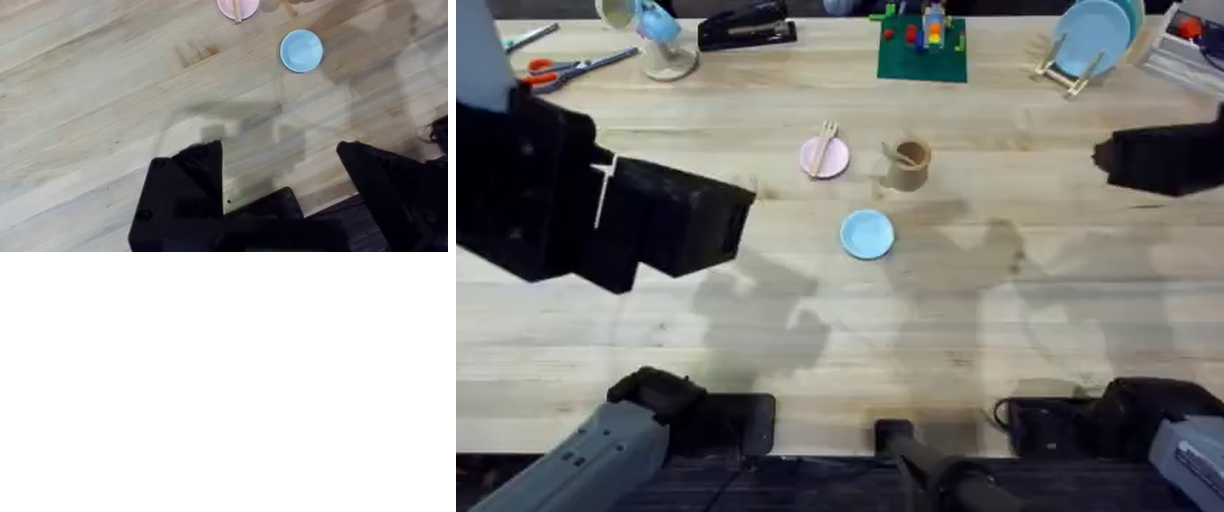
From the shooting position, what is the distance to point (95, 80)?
49.1 cm

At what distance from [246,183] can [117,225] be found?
0.265 m

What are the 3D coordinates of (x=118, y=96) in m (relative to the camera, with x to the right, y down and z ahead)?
(-0.202, -0.056, 0.493)

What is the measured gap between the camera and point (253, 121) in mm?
498

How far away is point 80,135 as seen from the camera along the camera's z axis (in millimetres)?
494

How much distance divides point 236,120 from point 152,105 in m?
0.164

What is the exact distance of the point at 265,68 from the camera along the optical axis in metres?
0.495

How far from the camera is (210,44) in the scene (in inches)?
19.38

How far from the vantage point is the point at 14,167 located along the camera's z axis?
0.494 meters

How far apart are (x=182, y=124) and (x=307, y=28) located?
30.0cm

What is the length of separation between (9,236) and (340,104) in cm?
69.1

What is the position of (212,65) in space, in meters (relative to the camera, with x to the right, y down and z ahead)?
(-0.023, -0.115, 0.493)

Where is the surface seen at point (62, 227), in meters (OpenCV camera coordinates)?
(-0.314, 0.198, 0.498)

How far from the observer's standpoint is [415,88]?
1.639 feet

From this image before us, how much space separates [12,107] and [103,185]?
22.7 cm

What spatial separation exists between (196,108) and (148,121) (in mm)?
95

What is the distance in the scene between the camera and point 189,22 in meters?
0.491

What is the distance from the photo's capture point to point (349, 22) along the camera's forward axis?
19.46 inches
